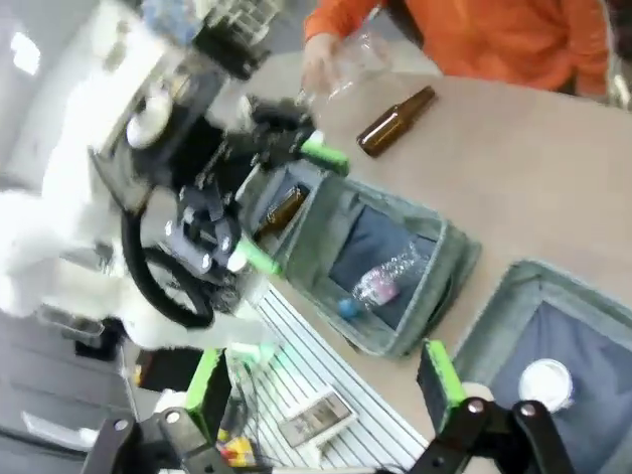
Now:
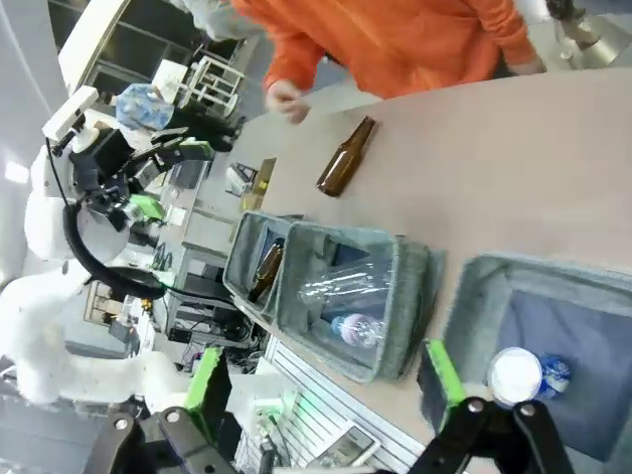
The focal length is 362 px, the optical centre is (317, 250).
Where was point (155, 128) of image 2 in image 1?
[181, 40]
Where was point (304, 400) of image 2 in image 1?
[283, 353]
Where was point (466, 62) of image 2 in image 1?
[537, 68]
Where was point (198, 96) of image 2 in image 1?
[230, 19]
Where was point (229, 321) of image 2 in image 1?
hidden
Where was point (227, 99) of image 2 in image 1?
[258, 29]
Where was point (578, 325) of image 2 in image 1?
[594, 352]
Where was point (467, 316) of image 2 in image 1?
[494, 314]
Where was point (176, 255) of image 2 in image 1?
hidden
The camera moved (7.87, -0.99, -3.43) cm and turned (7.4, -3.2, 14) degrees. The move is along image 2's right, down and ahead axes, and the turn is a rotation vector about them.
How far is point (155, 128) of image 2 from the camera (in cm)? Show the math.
Same point in image 1: (181, 40)
Lens distortion: too large to triangulate
Depth by eye ≈ 402.2 cm
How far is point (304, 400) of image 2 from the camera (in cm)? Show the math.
Same point in image 1: (283, 353)
Lens distortion: too large to triangulate
Depth by eye ≈ 93.1 cm
